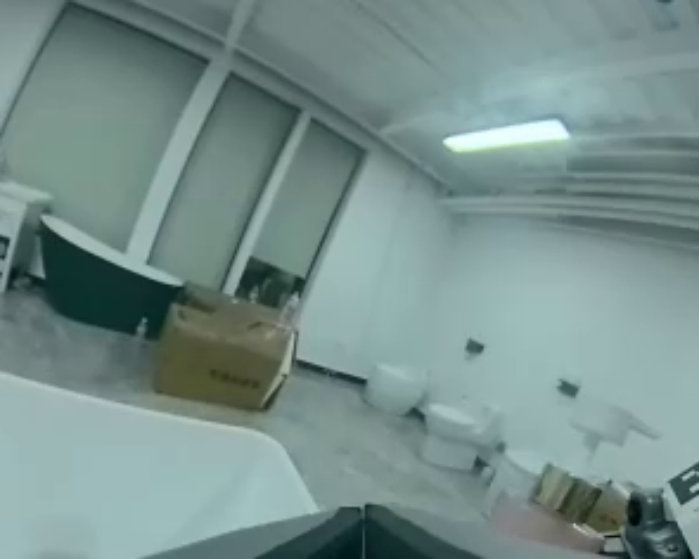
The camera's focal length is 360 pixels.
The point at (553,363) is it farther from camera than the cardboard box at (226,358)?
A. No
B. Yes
B
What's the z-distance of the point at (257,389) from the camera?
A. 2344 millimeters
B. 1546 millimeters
A
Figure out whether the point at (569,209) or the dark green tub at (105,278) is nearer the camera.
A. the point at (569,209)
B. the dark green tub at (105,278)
B
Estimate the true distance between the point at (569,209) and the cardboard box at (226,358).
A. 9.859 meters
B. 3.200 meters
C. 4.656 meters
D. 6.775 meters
B
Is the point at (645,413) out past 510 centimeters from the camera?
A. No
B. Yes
A
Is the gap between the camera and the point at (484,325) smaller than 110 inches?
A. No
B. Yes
A
